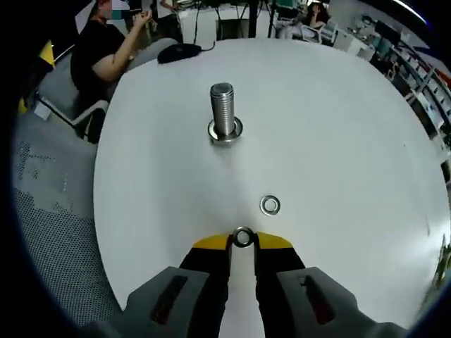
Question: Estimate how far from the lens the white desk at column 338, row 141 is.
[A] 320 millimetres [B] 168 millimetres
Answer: [B]

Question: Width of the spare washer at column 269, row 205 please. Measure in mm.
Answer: 20 millimetres.

